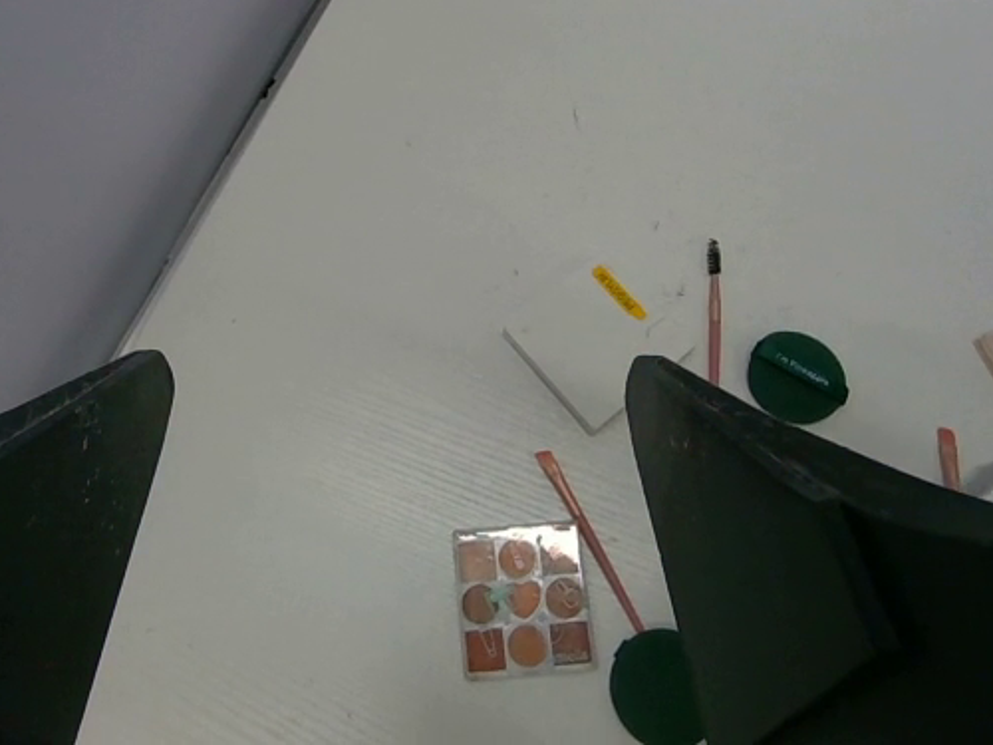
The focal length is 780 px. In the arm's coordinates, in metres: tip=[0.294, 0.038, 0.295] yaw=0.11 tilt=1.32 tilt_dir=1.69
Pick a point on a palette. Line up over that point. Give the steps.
Palette: pixel (521, 575)
Going straight down, the gripper lands at: (440, 543)
Error right in the picture ≈ 0.041 m
Error up in the picture ≈ -0.016 m
Picture right, in the arm's axes = (cos(yaw), sin(yaw)) = (cos(0.11), sin(0.11)) = (0.994, 0.110)
Picture up, in the arm's axes = (-sin(yaw), cos(yaw)) = (-0.110, 0.994)
Move = error right · picture right + error up · picture up = 0.041 · (0.994, 0.110) + (-0.016) · (-0.110, 0.994) = (0.043, -0.011) m
Goal = tip + move = (0.294, 0.038) + (0.043, -0.011) = (0.337, 0.027) m
Distance to move = √(0.043² + (-0.011)²) = 0.044 m
Lined up to begin with (within 0.02 m)? 0.044 ≥ 0.02, so no
